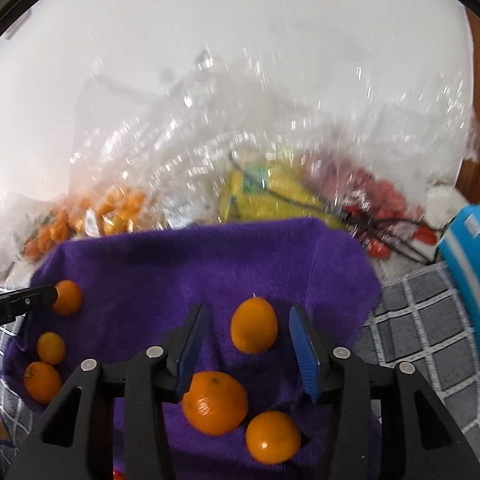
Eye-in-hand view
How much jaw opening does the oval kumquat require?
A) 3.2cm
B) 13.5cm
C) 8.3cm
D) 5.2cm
A) 3.2cm
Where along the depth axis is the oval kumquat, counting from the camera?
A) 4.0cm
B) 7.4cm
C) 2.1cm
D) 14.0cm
D) 14.0cm
